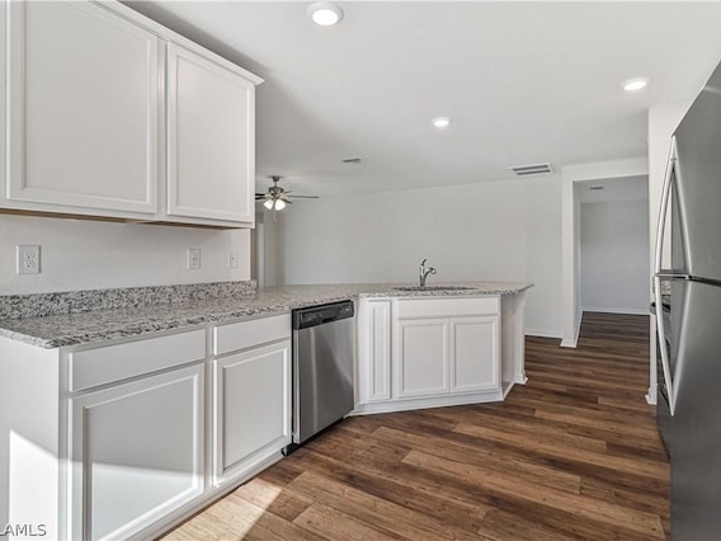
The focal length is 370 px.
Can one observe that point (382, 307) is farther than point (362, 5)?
Yes

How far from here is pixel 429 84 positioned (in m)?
2.50

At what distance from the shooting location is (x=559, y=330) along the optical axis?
5414 millimetres

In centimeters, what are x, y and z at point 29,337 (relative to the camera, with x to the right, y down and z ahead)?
(-107, 22, 122)

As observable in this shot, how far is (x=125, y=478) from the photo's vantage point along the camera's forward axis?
138cm

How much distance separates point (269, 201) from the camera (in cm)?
478

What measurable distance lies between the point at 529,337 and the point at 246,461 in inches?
188

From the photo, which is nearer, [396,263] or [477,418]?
[477,418]

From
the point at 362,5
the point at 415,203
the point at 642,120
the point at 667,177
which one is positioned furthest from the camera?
the point at 415,203

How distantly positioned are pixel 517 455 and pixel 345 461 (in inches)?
39.3

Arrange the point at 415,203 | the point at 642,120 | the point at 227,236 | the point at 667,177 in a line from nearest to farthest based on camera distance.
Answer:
the point at 667,177 < the point at 227,236 < the point at 642,120 < the point at 415,203

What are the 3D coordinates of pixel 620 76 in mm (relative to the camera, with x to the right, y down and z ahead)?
(1677, -1249, 2403)

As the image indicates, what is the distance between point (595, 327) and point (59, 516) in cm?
709

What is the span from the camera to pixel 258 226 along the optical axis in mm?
8041

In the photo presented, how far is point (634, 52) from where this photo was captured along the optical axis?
2119 mm

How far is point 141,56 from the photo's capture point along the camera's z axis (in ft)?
5.48

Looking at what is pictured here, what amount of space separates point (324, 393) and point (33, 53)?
6.90ft

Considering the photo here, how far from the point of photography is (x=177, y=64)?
1.81m

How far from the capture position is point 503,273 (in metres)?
5.80

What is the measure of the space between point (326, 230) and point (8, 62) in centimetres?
620

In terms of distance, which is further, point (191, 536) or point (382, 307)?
point (382, 307)

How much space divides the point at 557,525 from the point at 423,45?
2415mm

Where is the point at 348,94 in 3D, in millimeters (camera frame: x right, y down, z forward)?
(-84, -1252, 2661)
